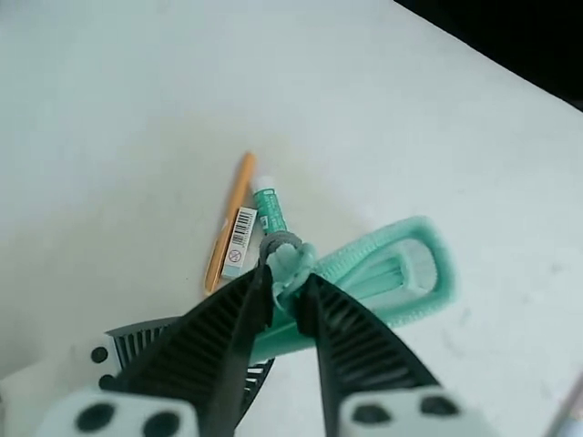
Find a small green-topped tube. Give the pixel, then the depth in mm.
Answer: <270, 206>, 345 mm
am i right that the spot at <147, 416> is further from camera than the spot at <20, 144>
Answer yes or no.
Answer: no
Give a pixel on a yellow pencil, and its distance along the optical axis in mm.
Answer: <230, 218>, 348 mm
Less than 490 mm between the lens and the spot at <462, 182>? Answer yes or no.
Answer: yes
